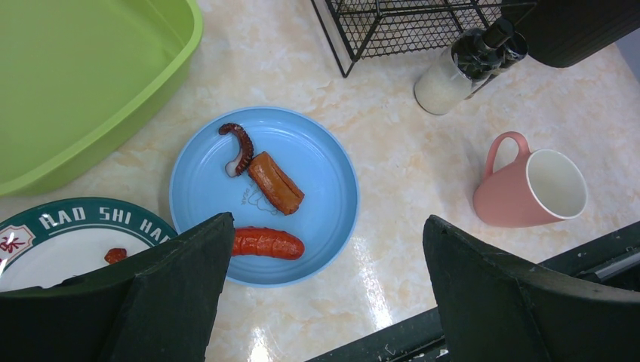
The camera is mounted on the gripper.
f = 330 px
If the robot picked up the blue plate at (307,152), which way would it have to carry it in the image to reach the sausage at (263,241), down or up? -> down
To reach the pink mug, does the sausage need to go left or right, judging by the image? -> right
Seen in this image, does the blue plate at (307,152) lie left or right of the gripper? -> left
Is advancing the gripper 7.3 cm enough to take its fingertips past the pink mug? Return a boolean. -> false
